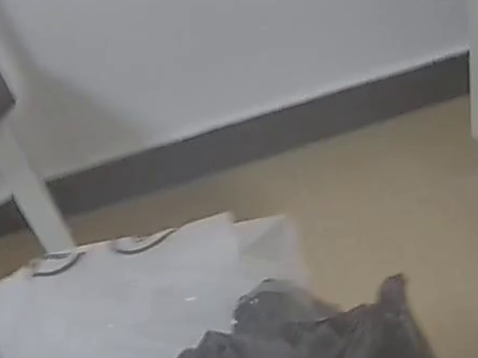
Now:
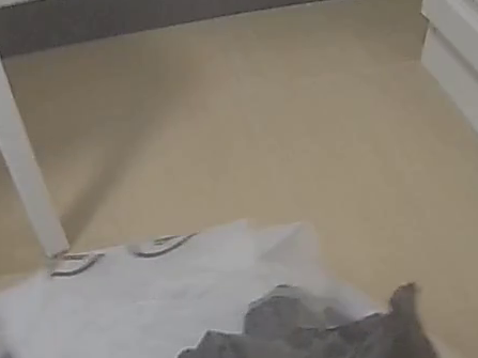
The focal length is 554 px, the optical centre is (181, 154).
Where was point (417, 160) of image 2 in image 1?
[475, 281]
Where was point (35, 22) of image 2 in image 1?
[124, 176]
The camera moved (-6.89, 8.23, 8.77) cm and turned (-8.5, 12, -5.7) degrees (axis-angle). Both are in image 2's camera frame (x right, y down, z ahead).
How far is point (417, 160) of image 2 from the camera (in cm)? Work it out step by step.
Same point in image 1: (475, 281)
Lens distortion: too large to triangulate
Estimated depth ≈ 64.7 cm
